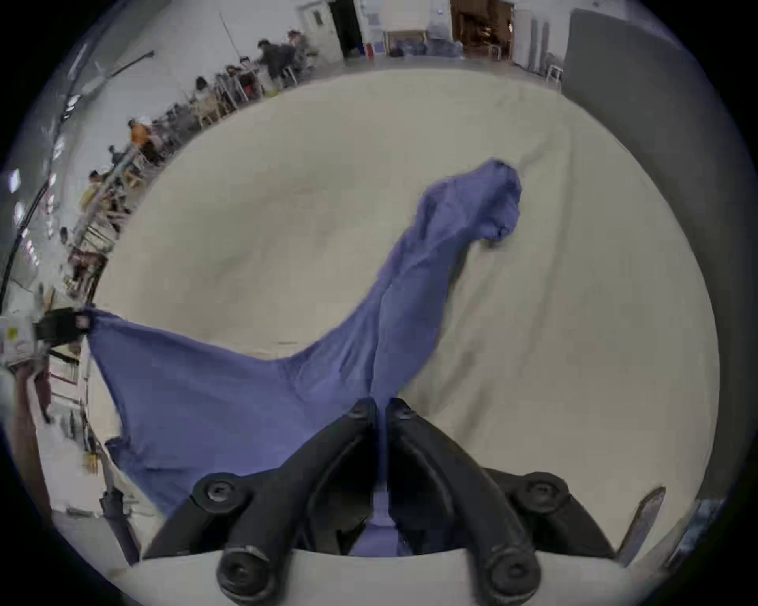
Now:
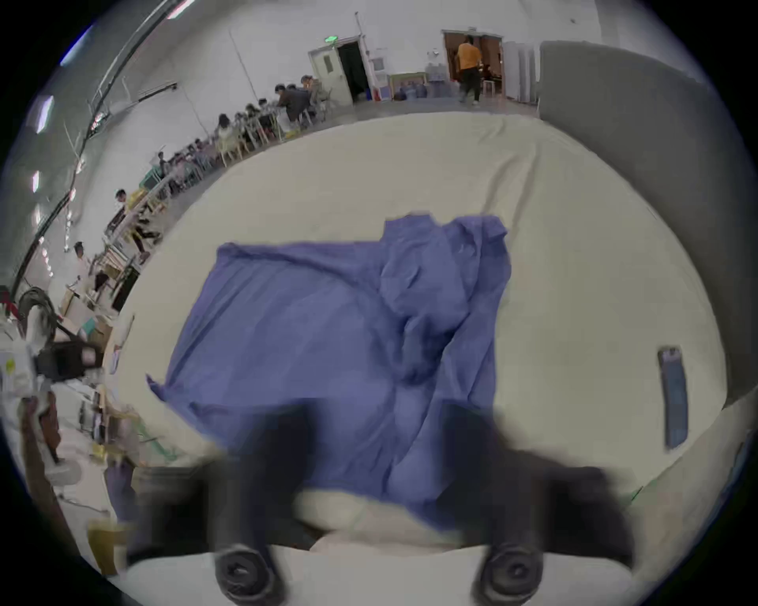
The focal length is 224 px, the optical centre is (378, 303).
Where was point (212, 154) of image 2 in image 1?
[190, 118]
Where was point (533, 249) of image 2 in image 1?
[545, 385]
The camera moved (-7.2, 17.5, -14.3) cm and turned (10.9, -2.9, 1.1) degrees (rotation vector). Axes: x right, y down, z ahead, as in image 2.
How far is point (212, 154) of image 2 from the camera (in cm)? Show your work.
Same point in image 1: (190, 118)
Lens distortion: too large to triangulate
Depth ≈ 392.8 cm
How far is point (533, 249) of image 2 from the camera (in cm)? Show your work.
Same point in image 1: (545, 385)
Lens distortion: too large to triangulate
Depth ≈ 27.3 cm
